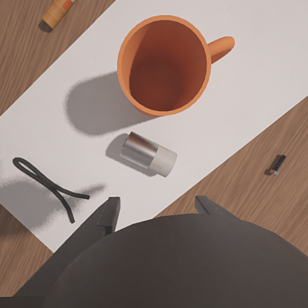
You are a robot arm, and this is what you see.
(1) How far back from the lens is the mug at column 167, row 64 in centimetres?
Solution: About 21.4 cm.
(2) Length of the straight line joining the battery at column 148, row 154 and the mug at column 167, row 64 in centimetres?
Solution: About 10.7 cm.
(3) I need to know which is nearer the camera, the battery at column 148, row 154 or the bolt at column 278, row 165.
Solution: The battery.
